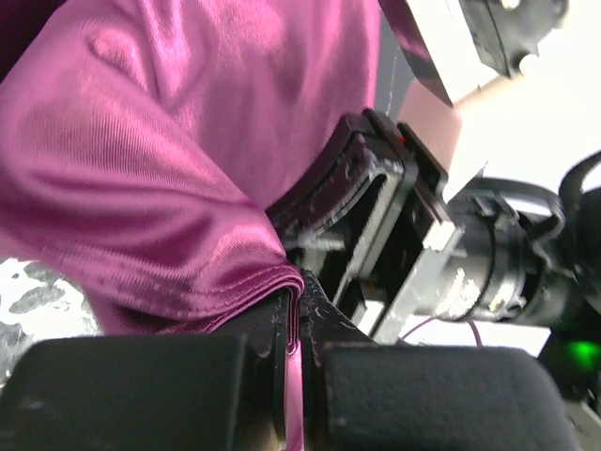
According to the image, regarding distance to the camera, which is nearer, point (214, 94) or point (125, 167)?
point (125, 167)

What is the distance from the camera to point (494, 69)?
108 mm

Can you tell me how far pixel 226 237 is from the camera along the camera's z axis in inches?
4.75

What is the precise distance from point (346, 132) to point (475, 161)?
0.154 ft

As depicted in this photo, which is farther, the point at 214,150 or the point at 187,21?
the point at 214,150

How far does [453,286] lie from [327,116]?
10.4 cm

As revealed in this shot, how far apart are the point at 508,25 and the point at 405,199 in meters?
0.06

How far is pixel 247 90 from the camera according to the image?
0.517ft

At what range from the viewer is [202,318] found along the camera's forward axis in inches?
4.09

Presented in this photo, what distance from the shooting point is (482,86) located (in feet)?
0.37

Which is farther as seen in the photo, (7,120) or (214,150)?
(214,150)

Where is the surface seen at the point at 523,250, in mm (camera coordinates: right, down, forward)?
(93, 9, 152)

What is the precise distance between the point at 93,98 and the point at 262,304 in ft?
0.26

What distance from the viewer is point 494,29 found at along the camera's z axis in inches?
3.93

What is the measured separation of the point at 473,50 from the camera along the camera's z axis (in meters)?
0.10

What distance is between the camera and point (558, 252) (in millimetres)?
150

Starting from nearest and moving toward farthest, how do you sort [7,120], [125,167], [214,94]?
1. [7,120]
2. [125,167]
3. [214,94]

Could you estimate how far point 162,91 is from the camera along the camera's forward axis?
128 millimetres

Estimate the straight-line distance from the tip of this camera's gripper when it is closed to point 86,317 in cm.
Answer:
9.1

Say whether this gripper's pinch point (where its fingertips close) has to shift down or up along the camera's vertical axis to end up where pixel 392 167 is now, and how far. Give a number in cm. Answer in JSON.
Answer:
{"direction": "up", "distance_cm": 3.9}

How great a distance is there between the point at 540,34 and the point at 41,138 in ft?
0.47

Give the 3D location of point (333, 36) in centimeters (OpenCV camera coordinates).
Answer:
(1.5, -9.2, 17.4)

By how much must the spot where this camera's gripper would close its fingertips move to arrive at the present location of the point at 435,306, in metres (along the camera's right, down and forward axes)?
(0.057, 0.013, 0.001)

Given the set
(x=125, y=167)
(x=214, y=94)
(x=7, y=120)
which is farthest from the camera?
(x=214, y=94)

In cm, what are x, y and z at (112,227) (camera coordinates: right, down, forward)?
(-6.1, 0.0, 11.7)

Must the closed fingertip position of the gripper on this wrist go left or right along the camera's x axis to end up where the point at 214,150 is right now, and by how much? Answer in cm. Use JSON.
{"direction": "left", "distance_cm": 3.8}
